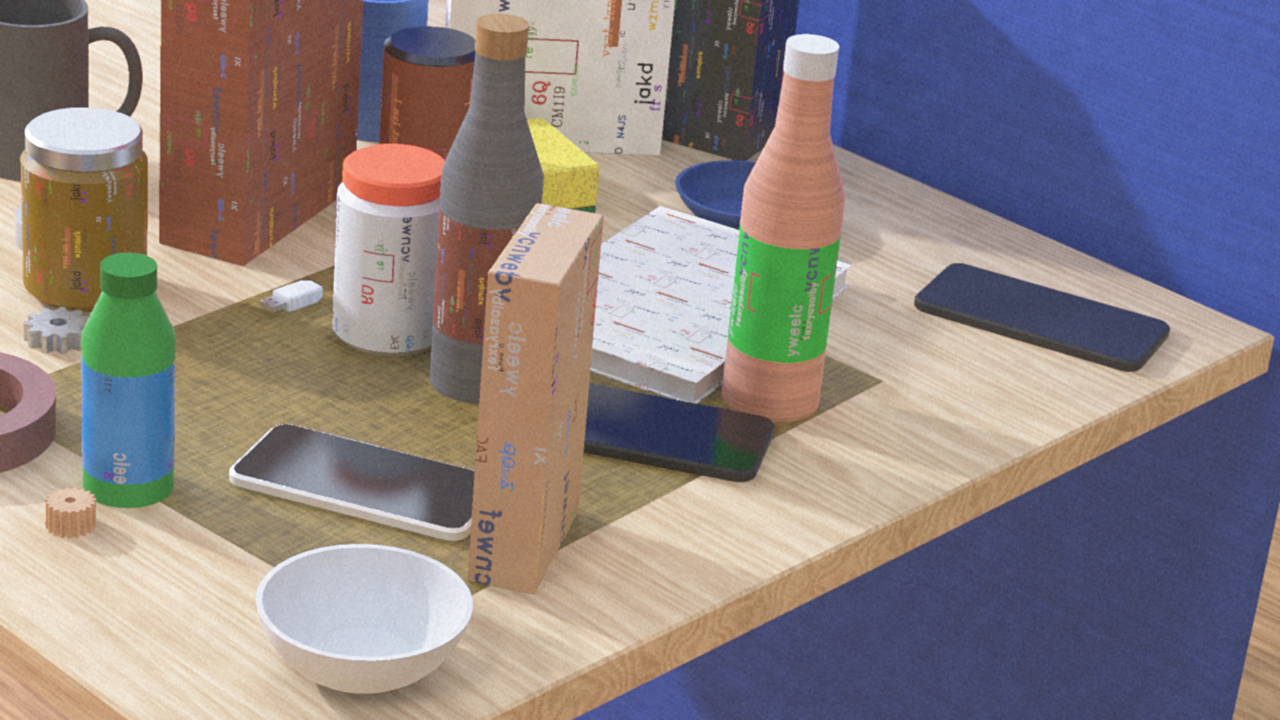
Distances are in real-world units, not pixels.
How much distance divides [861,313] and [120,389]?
540mm

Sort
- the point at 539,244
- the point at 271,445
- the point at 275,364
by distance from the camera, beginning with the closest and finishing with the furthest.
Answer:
the point at 539,244 → the point at 271,445 → the point at 275,364

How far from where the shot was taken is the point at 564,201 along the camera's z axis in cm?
190.9

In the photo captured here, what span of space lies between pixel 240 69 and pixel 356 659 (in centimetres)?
53.2

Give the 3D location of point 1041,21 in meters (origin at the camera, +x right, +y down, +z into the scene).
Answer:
(0.279, -0.235, 1.936)

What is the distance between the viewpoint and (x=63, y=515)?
4.876 ft

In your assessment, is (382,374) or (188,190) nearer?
(382,374)

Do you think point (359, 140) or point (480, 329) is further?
point (359, 140)

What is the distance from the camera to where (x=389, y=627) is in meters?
1.430

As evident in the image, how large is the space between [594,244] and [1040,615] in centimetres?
74.6

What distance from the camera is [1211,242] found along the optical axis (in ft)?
6.188

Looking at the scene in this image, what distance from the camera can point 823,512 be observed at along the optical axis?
1.586 m

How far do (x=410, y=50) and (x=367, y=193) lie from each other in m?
0.205

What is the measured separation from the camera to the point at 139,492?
1521mm

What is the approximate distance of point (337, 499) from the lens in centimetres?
153.6

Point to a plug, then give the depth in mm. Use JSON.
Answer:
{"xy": [293, 297], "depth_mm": 1750}

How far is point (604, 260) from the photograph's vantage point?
1822 millimetres

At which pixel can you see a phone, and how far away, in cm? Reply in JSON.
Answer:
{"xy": [675, 434], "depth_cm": 163.6}

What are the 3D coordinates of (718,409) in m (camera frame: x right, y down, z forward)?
(0.047, 0.030, 1.668)
